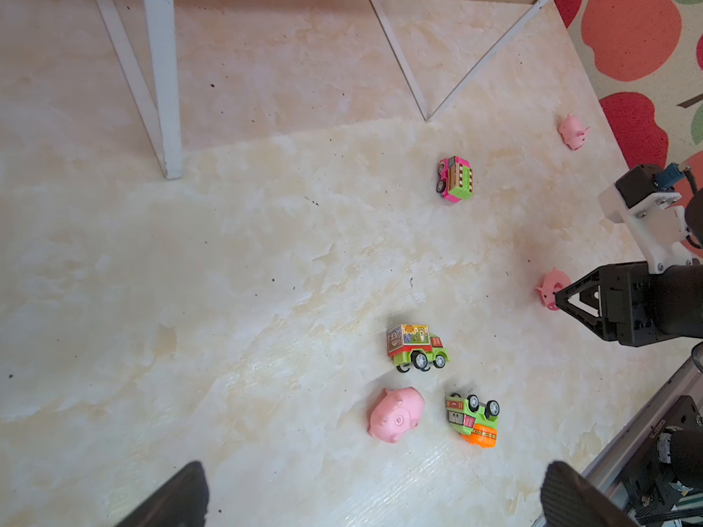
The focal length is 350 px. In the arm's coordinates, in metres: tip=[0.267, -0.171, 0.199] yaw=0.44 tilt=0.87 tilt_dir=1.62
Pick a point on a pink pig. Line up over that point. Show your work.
Pink pig: at (396, 414)
Where the gripper would land: (269, 432)
Error right in the picture ~ 0.094 m
Error up in the picture ~ 0.011 m
Picture right, in the arm's axes = (cos(yaw), sin(yaw)) = (cos(0.44), sin(0.44)) = (0.905, 0.426)
Picture up, in the arm's axes = (-sin(yaw), cos(yaw)) = (-0.426, 0.905)
Move = error right * picture right + error up * picture up = 0.094 * (0.905, 0.426) + 0.011 * (-0.426, 0.905) = (0.080, 0.050) m
Target = tip + move = (0.267, -0.171) + (0.080, 0.050) = (0.347, -0.121) m
Distance to move = sqrt(0.080**2 + 0.050**2) = 0.094 m
Lined up before the move (within 0.02 m)? 0.094 >= 0.02, so no
